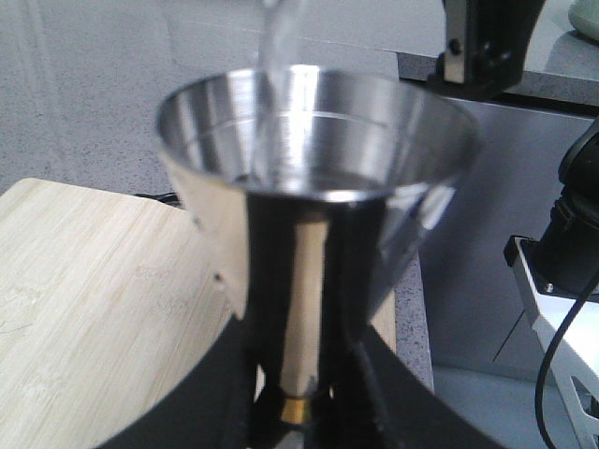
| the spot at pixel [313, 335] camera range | 8 centimetres |
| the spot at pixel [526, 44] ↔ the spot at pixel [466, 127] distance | 5 centimetres |
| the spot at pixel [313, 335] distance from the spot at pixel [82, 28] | 70 centimetres |
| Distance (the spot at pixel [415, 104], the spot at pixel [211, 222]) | 6 centimetres |
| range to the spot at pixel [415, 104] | 10 centimetres |
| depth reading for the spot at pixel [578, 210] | 42 centimetres |
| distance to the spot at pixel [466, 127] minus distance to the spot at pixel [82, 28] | -56 centimetres |
